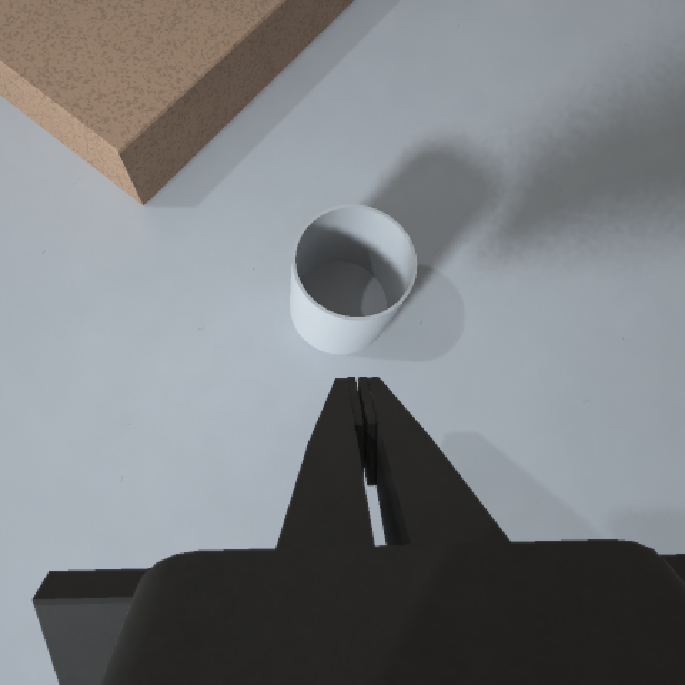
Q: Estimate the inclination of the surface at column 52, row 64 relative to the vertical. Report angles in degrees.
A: 90°
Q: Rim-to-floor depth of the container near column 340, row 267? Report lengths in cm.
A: 4.4 cm
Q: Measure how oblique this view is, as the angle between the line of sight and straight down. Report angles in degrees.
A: 17°
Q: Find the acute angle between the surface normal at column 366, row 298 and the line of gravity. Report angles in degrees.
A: 0°
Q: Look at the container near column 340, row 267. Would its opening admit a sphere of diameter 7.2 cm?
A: no
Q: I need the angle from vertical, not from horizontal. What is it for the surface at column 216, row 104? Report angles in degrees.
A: 0°
